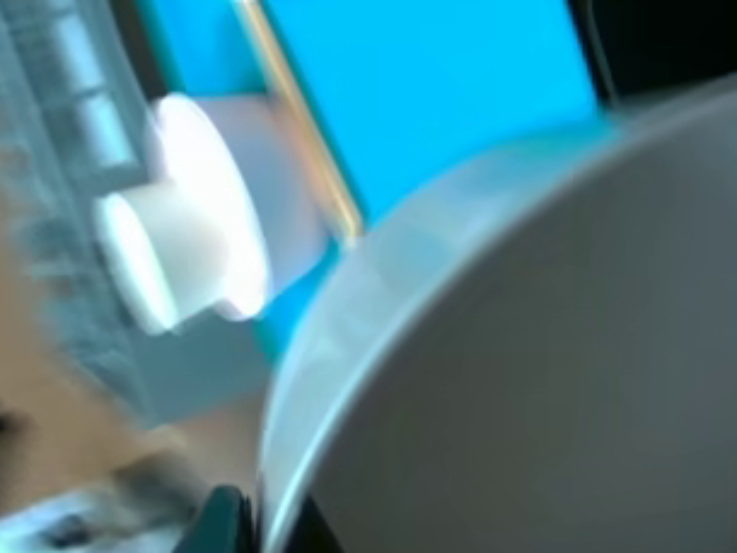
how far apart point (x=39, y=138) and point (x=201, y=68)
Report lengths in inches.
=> Roughly 4.5 inches.
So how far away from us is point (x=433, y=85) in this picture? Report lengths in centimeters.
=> Depth: 28.3 centimeters.
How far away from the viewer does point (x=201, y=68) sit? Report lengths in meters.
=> About 0.430 meters.
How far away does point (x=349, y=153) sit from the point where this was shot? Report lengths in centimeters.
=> Estimated at 34.3 centimeters.
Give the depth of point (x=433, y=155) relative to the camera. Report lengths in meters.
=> About 0.297 meters from the camera.
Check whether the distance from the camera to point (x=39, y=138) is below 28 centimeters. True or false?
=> false
